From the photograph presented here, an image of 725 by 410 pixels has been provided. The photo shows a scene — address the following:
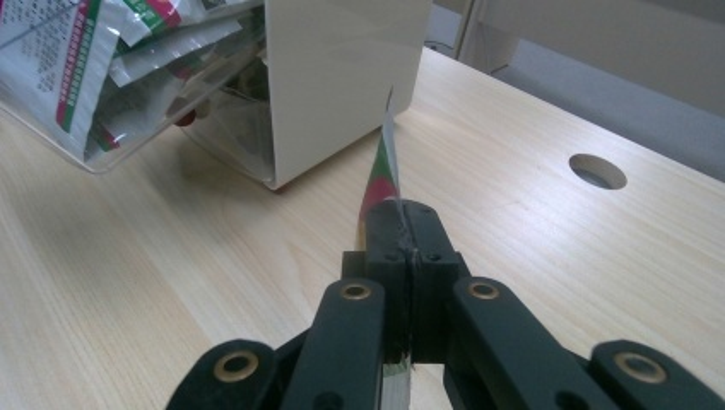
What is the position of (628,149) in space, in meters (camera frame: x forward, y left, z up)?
(0.361, -0.261, 0.054)

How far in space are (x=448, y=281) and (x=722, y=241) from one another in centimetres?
32.7

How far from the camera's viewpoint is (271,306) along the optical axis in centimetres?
20.5

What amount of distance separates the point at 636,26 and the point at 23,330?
1570 mm

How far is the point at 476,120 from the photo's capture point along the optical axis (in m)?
0.37

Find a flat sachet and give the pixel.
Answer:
[382,161]

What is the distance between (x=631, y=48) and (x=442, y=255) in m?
1.52

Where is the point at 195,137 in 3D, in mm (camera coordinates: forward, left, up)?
(248, 111, 45)

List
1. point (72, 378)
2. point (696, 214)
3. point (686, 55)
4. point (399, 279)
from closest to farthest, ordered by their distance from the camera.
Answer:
point (399, 279), point (72, 378), point (696, 214), point (686, 55)

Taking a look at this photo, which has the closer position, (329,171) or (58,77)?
(58,77)

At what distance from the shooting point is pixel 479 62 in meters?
1.70

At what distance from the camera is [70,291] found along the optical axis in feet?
0.65

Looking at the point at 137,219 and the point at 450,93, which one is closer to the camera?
the point at 137,219

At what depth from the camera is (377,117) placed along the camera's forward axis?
0.968ft

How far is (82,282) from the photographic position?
203 millimetres

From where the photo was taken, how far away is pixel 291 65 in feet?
0.64

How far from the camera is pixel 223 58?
0.563 ft

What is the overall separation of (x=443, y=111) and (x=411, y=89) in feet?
0.24
